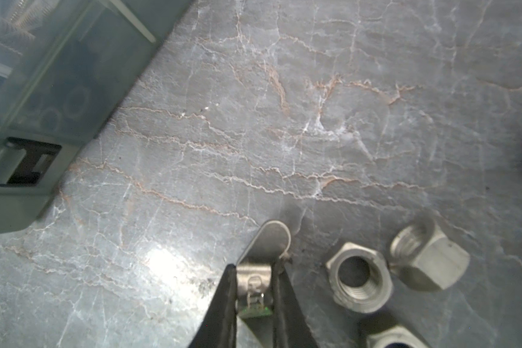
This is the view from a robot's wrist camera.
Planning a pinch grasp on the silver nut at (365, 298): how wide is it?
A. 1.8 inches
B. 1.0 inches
B. 1.0 inches
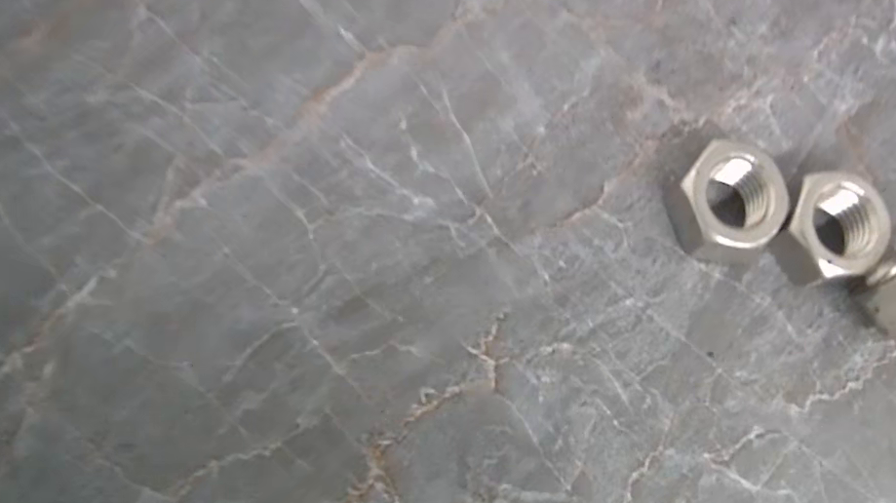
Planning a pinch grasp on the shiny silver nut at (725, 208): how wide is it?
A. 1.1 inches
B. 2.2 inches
A. 1.1 inches
